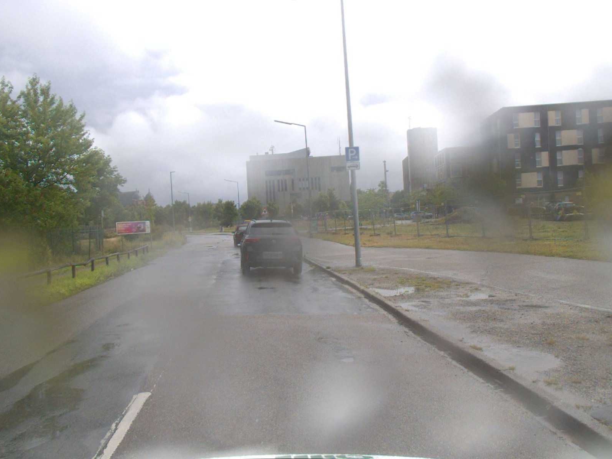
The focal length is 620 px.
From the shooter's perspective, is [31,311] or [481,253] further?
[481,253]

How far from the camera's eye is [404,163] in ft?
60.2

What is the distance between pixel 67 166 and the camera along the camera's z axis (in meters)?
34.4

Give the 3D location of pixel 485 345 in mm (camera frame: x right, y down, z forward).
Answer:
(2007, 1239, 6954)

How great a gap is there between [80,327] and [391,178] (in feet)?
37.4

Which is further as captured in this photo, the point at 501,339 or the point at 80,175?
the point at 80,175

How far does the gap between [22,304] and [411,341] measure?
789cm

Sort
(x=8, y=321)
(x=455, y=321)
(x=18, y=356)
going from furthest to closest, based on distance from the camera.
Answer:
1. (x=8, y=321)
2. (x=455, y=321)
3. (x=18, y=356)

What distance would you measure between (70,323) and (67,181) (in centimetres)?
2691

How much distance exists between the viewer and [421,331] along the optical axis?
28.3 feet

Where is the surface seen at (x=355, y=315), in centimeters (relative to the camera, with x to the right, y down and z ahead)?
(77, 129, 974)

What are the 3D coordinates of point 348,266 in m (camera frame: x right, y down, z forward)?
(1.21, 1.00, 17.64)

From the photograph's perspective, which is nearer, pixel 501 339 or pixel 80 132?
pixel 501 339

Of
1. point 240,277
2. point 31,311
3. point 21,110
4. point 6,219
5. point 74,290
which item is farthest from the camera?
point 21,110

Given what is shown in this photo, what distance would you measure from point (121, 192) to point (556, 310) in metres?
38.9

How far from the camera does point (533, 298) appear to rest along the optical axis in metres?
10.1

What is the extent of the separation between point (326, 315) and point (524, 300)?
10.5 feet

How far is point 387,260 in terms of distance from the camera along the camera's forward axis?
61.7 ft

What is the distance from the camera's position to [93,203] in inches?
1690

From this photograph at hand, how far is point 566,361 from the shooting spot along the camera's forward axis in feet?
20.2

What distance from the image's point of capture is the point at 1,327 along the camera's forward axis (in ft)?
34.0

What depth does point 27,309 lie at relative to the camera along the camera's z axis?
1178cm

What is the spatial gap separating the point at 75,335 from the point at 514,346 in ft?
18.8
